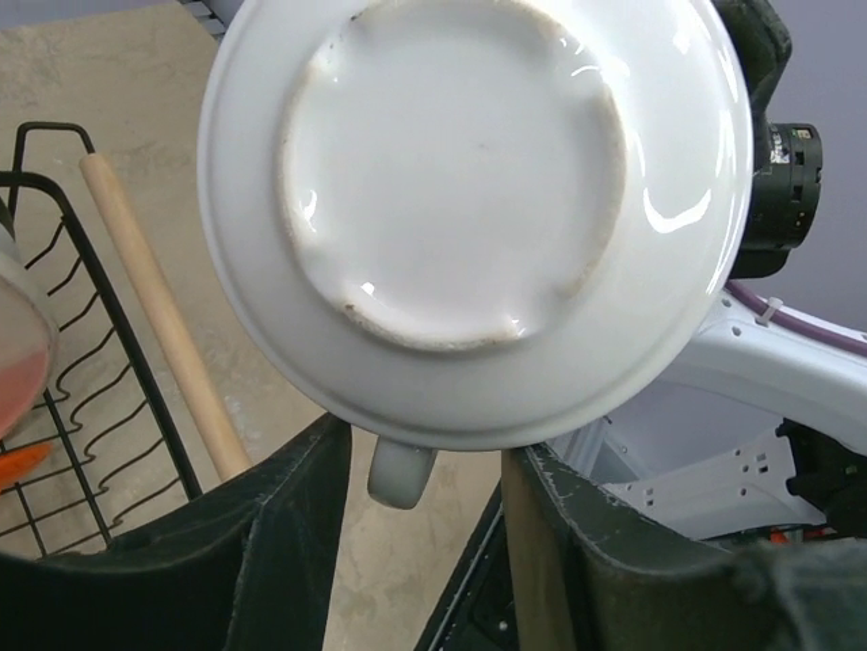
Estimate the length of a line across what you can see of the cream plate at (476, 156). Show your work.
Real size: about 10.1 cm
Edges: (205, 225), (743, 225)
Apparent size = 743 - 205 = 538 px
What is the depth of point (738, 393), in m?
0.34
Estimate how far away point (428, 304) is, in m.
0.10
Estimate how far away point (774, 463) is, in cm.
42.5
